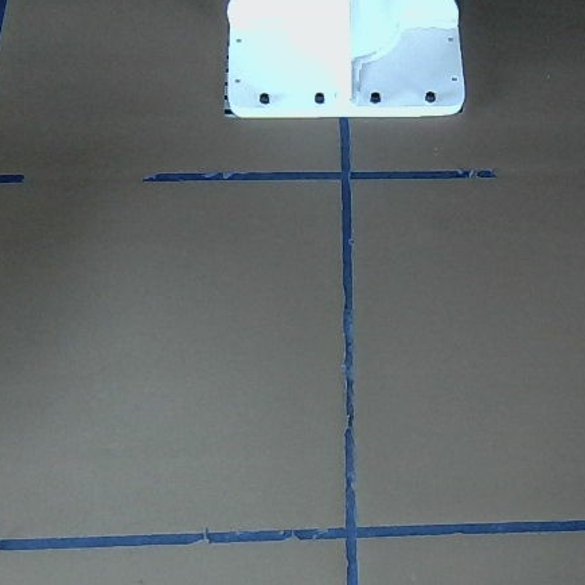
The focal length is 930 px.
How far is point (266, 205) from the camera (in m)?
0.974
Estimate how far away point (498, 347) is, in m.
0.919
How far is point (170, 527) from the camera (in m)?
0.826
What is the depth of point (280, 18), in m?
1.052
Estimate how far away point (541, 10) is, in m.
1.116
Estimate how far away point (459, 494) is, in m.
0.851
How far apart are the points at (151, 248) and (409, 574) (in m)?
0.430
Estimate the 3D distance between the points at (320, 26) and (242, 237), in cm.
25.7
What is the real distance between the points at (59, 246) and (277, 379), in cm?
27.4
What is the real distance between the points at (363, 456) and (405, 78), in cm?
44.6
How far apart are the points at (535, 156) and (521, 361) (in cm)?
25.4
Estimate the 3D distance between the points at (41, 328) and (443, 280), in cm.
39.8
